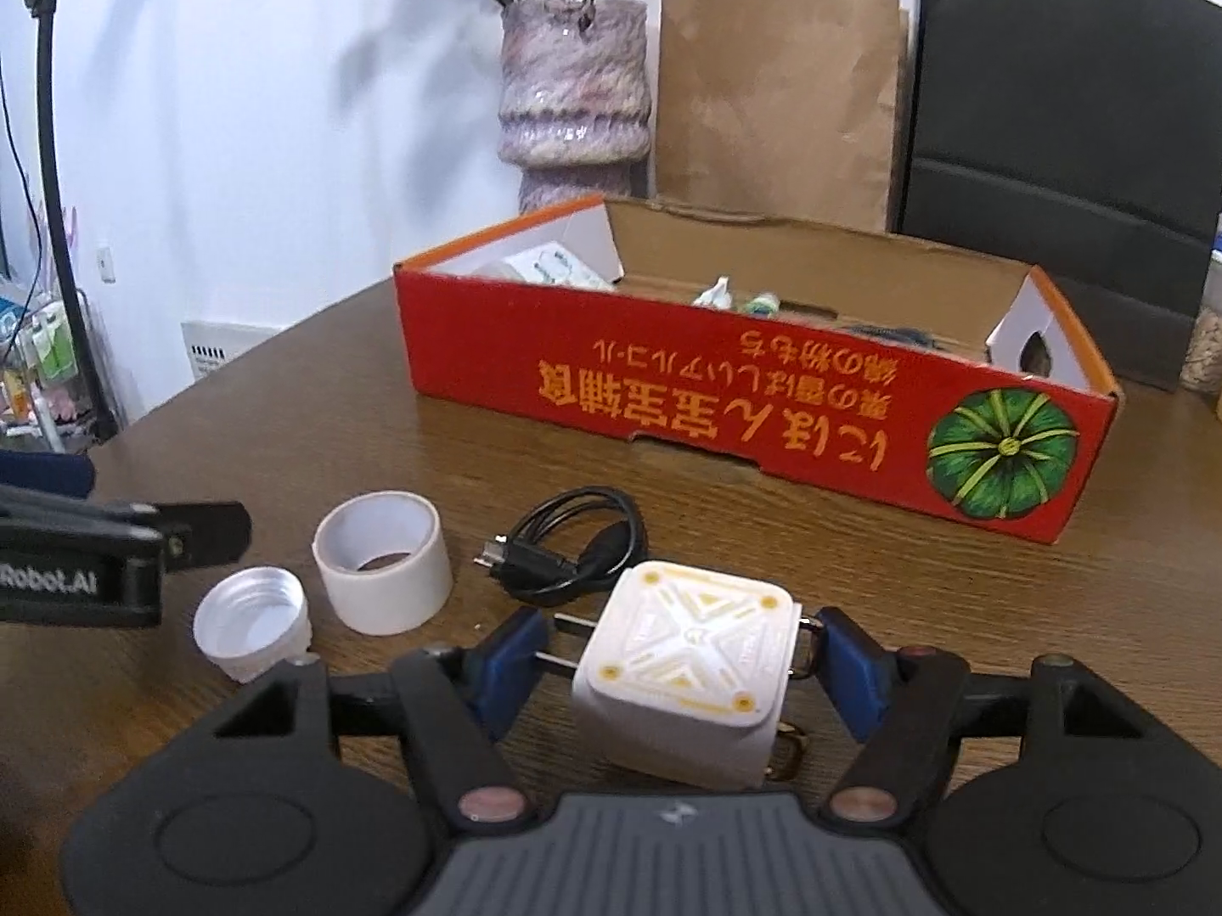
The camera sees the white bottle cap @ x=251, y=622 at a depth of 16 cm.
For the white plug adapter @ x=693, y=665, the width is 4 cm.
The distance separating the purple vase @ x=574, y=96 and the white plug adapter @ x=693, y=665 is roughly 47 cm.
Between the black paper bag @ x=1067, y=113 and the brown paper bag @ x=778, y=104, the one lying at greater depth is the brown paper bag.
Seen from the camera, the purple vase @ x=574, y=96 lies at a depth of 43 cm.
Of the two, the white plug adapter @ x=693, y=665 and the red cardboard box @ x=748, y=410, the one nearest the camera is the white plug adapter.
